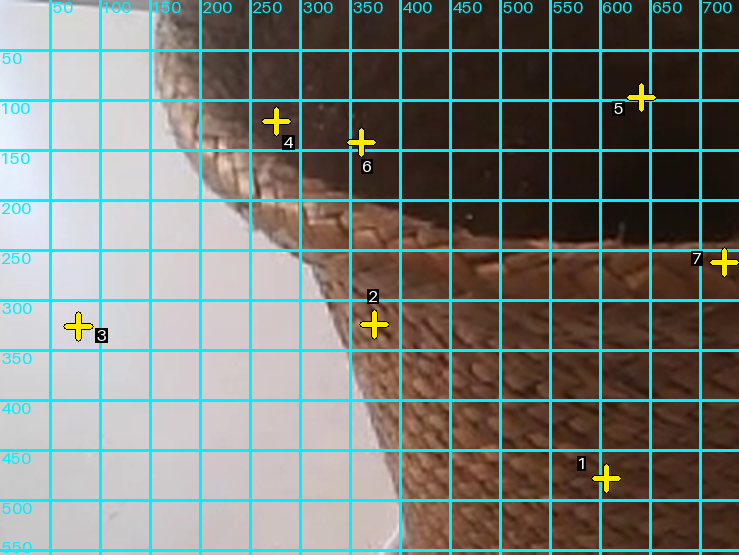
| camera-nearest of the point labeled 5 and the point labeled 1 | the point labeled 1 |
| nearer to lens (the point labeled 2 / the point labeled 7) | the point labeled 7 |
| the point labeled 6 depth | 0.407 meters |
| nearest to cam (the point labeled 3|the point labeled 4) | the point labeled 4 |
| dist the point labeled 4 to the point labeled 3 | 0.284 meters |
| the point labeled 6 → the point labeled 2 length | 0.121 meters |
